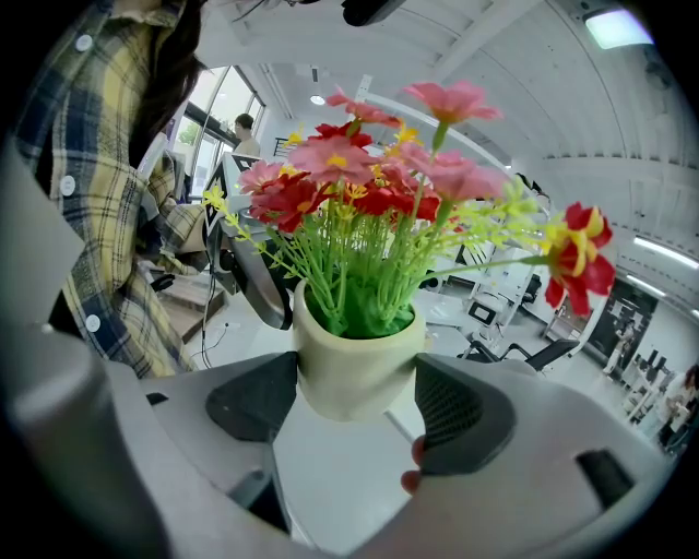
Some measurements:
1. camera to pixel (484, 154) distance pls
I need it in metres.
0.706 m, roughly.
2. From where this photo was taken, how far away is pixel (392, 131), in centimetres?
Estimated at 81.2 cm.
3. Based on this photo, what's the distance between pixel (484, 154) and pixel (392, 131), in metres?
The distance is about 0.593 m.
